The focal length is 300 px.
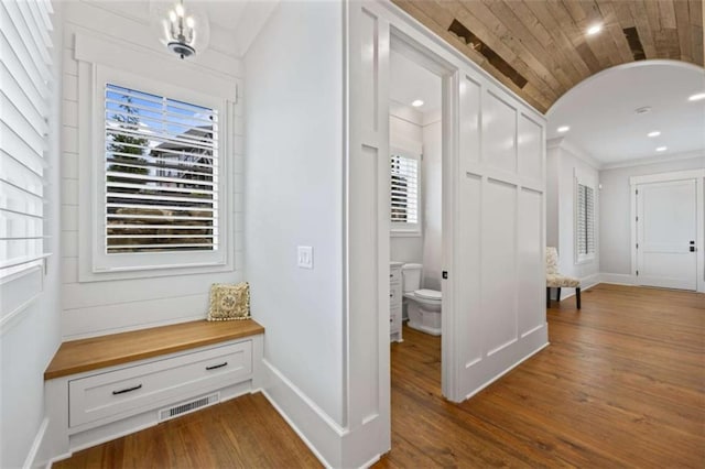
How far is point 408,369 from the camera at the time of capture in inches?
107

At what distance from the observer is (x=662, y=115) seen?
14.6ft

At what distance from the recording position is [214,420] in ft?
6.54

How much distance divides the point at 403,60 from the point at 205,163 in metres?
2.09

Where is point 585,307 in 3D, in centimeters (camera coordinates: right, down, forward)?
(395, 124, 502)

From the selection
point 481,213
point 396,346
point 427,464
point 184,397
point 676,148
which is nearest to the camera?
point 427,464

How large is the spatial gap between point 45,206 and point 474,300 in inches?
111

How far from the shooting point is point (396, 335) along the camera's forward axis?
3.38 m

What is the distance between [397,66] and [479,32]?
103 cm

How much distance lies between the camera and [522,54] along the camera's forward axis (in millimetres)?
2412

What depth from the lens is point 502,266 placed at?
264 centimetres

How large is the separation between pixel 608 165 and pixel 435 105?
6.20m

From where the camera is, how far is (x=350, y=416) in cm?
153

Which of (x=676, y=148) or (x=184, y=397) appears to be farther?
(x=676, y=148)

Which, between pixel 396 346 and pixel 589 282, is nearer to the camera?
pixel 396 346

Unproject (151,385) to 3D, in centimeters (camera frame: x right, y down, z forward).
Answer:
(-131, 99, 193)

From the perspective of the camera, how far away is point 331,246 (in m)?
1.61

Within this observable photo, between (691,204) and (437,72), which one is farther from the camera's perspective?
(691,204)

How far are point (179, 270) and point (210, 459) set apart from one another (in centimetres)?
142

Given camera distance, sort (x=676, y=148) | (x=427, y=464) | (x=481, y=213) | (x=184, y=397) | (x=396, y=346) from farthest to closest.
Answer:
(x=676, y=148) > (x=396, y=346) > (x=481, y=213) > (x=184, y=397) > (x=427, y=464)

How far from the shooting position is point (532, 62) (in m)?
2.54

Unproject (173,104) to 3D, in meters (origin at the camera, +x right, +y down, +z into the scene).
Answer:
(-1.47, -1.07, 2.44)

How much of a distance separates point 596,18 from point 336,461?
133 inches
